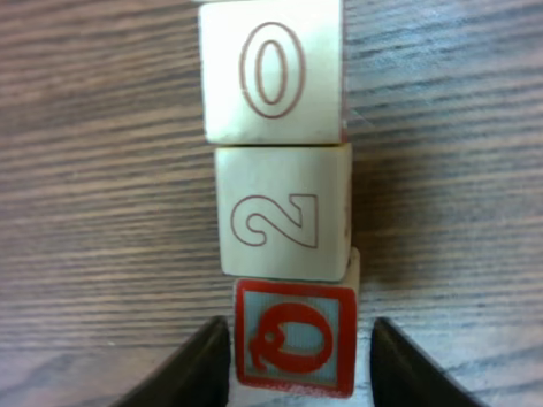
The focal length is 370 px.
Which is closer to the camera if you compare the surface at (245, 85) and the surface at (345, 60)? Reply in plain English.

Looks like the surface at (245, 85).

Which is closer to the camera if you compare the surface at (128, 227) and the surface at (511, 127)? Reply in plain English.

Looks like the surface at (511, 127).

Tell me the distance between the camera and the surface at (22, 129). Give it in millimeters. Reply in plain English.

Around 131 mm.

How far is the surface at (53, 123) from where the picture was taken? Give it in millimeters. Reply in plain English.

I'd estimate 128 mm.

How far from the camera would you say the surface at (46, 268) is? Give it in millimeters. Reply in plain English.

About 140 mm from the camera.

